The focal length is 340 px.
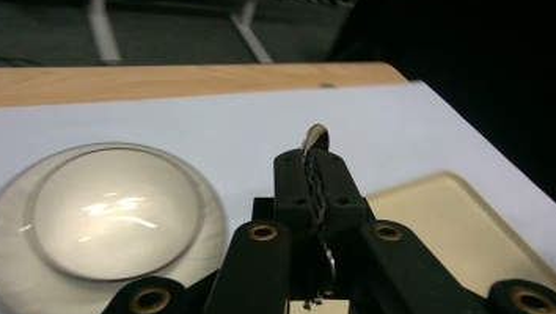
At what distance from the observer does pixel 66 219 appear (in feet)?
0.82

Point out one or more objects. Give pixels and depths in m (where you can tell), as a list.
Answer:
- spoon (316,140)
- bowl (113,211): 0.285 m

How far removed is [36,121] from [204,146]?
175 mm

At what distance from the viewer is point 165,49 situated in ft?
5.22

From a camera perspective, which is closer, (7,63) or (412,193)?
(412,193)

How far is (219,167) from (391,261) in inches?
13.40

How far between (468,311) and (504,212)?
570 millimetres

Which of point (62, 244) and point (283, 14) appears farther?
point (283, 14)

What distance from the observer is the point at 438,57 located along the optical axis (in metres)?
1.23

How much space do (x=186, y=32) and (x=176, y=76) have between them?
1.38 metres

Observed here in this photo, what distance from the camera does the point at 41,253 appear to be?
0.690ft

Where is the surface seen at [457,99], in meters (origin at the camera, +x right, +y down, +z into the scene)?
(0.612, -0.195, 1.172)

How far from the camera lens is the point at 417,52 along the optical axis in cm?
131.7

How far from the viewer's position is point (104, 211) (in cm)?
27.9

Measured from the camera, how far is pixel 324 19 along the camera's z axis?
249.9cm

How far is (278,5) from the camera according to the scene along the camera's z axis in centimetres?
238.2

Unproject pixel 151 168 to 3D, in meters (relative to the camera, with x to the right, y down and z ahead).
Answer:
(-0.106, 0.010, 0.284)

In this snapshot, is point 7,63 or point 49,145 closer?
point 49,145
